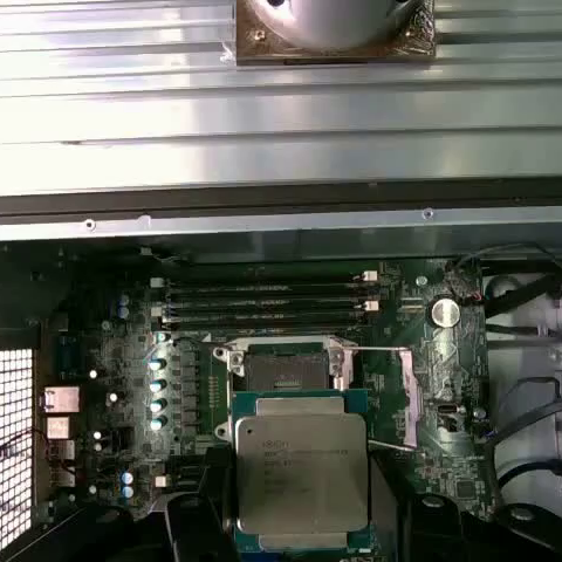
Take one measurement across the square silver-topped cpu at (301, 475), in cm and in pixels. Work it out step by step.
Real size ≈ 3.8 cm
Endpoints: (301, 415), (301, 534)
Size in pixels = 534 - 415 = 119 px
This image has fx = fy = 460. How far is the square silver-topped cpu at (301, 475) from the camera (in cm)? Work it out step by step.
Distance = focal length · real size / size in pixels = 460 · 3.8 / 119 = 14.7 cm
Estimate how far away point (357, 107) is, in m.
0.36
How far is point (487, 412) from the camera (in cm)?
32.3
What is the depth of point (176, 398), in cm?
32.8
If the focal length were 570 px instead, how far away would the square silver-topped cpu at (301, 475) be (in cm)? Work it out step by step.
Distance = focal length · real size / size in pixels = 570 · 3.8 / 119 = 18.2 cm
